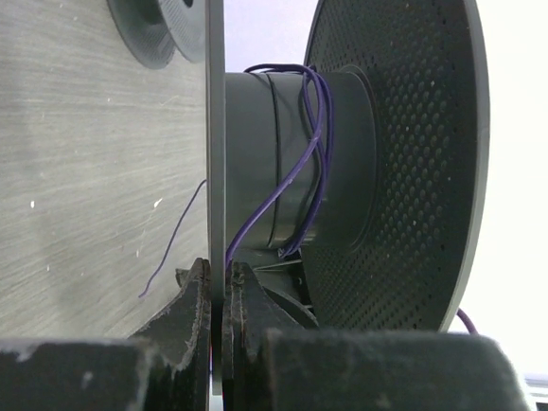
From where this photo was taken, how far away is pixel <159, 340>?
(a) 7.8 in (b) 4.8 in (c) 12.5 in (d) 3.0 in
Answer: d
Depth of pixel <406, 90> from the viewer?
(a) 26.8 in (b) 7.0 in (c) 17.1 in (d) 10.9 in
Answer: b
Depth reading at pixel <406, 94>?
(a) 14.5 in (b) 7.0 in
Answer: b
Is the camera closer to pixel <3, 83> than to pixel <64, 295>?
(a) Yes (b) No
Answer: a
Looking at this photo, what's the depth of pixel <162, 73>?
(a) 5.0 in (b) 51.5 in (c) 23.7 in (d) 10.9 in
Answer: c
